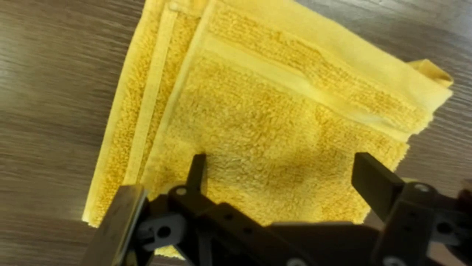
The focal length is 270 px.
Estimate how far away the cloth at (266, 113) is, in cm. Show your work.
Real span ~ 19.1 cm
Edge pixels: (110, 113), (433, 113)
Apparent span = 433 - 110 = 323 px
Distance from the camera = focal length * real span / apparent span = 270 * 19.1 / 323 = 16.0 cm
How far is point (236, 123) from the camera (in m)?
0.157
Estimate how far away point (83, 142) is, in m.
0.166
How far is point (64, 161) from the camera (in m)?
0.169
